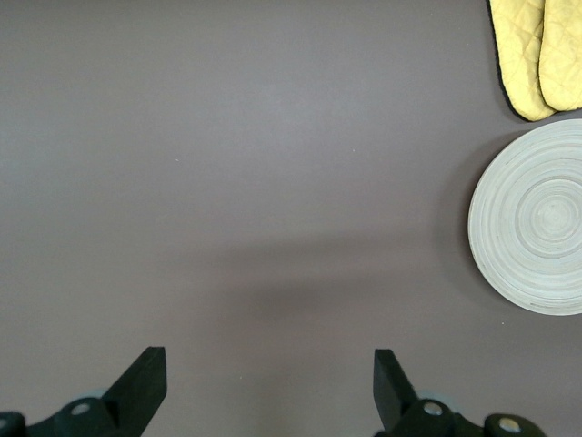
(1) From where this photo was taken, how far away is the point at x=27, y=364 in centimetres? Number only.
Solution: 61.8
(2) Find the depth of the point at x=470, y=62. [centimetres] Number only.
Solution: 52.8
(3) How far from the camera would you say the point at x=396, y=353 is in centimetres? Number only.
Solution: 59.9
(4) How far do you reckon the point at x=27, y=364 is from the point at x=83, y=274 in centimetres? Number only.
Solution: 20.1
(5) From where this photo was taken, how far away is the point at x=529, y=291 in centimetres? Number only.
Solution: 55.1
